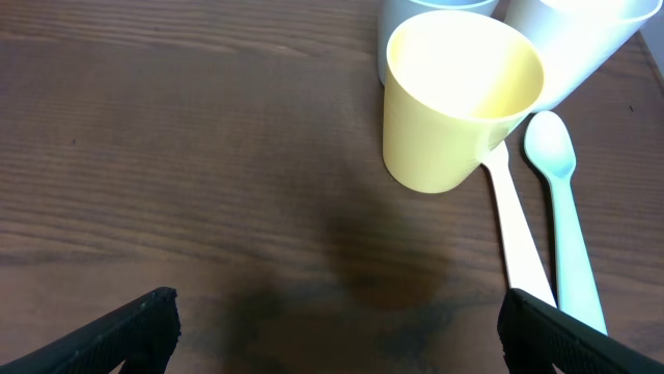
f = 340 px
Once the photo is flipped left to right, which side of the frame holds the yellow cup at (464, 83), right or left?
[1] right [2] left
2
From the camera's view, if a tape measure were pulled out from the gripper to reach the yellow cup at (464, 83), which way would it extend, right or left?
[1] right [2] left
1
